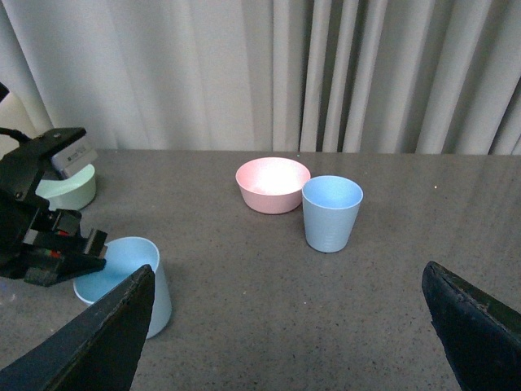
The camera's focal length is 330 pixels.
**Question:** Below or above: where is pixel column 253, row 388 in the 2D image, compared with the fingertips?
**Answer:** below

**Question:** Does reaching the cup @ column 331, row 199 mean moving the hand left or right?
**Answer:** right

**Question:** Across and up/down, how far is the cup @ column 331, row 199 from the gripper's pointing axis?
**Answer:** right by 0.090 meters, down by 0.157 meters

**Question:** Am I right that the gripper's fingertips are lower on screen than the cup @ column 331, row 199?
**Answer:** yes

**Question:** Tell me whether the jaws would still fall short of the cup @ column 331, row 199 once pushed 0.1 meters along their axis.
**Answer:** yes

